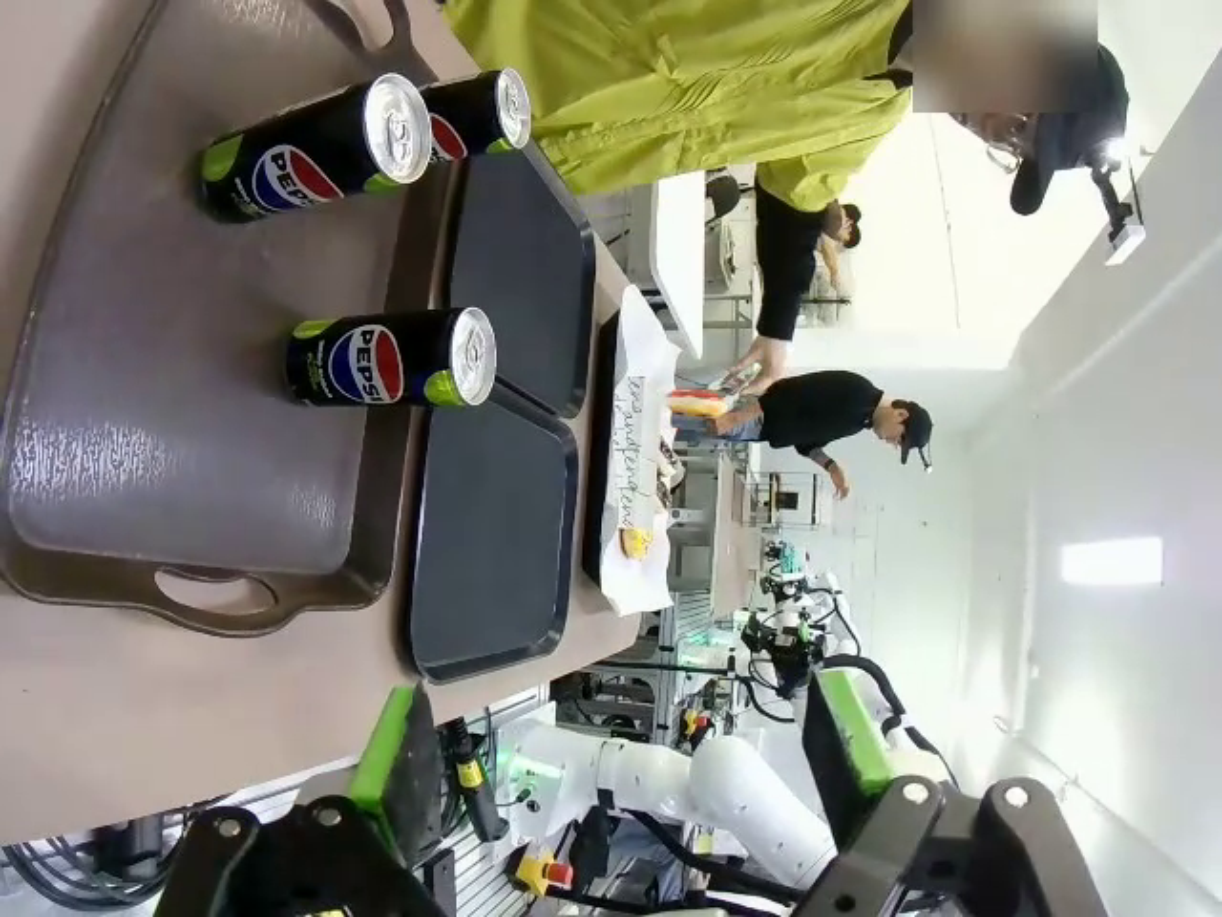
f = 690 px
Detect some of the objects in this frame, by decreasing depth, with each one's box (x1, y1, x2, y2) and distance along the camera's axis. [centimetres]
white table: [668, 455, 735, 608]; 288.6 cm
white table: [626, 172, 706, 359]; 140.1 cm
white paper bag: [600, 287, 680, 615]; 100.0 cm
black plastic tray: [580, 313, 619, 585]; 95.9 cm
black plastic tray: [445, 145, 596, 418]; 66.7 cm
black plastic tray: [399, 384, 579, 682]; 63.9 cm
black pepsi can: [420, 69, 533, 160]; 34.8 cm
black pepsi can: [284, 308, 496, 407]; 32.9 cm
brown plastic tray: [0, 0, 449, 636]; 27.8 cm
black pepsi can: [199, 73, 432, 224]; 24.8 cm

